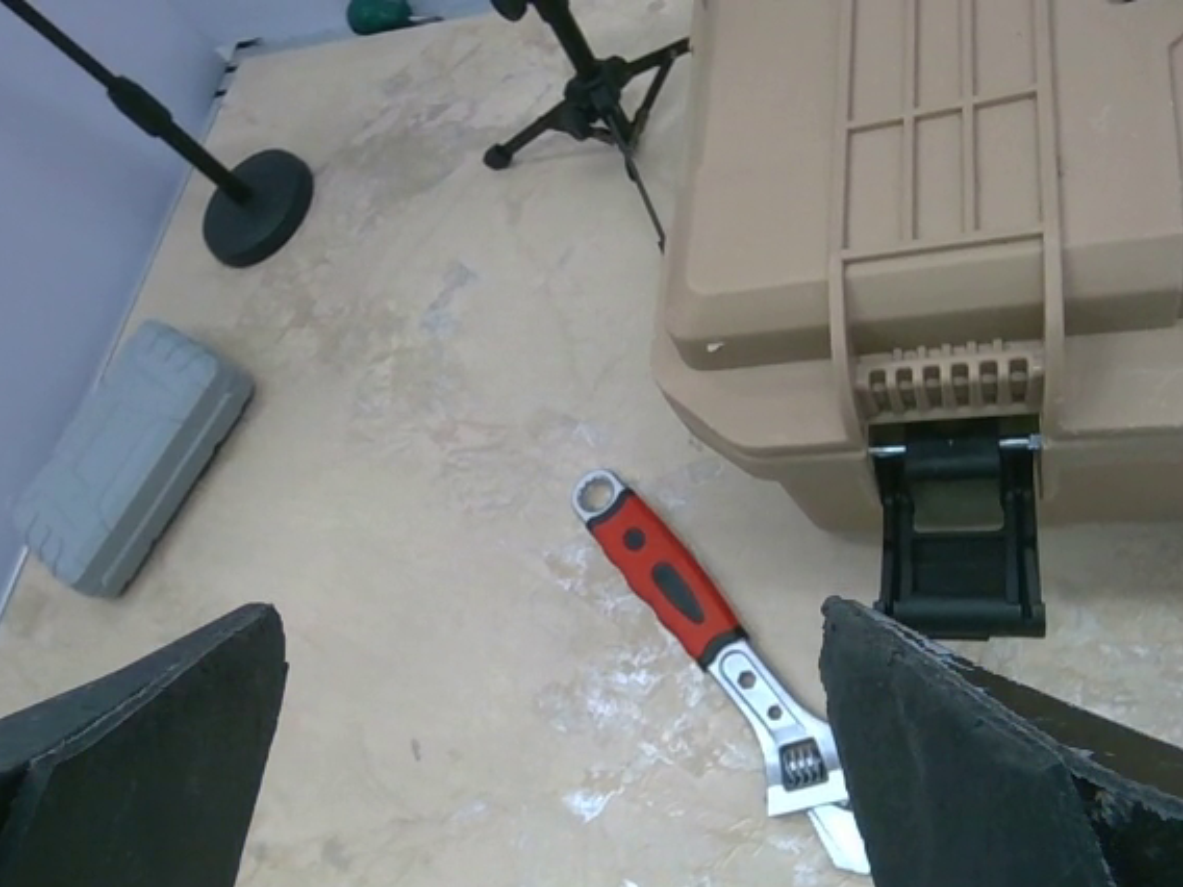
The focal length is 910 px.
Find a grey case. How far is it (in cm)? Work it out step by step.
Location: (130, 457)
Edges: (52, 573), (204, 346)
Apparent span = √((204 − 52)² + (573 − 346)²) = 273 px
True span ≈ 19.8 cm
Distance = focal length × true span ÷ apparent span = 910 × 19.8 ÷ 273 = 66.0 cm
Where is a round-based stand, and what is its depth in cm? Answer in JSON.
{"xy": [261, 209], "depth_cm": 74.5}
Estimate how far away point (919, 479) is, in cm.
30.1
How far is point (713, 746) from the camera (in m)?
0.448
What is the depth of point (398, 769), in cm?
52.3
